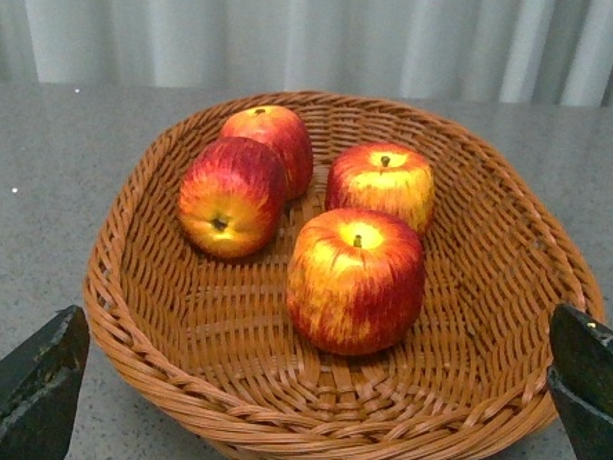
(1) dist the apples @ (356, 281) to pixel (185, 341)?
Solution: 9.9 centimeters
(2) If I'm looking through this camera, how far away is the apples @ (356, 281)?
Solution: 25.0 centimeters
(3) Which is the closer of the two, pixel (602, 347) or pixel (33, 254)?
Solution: Pixel (602, 347)
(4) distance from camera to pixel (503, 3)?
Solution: 63.6 centimeters
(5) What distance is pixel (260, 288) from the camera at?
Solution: 33.2 centimeters
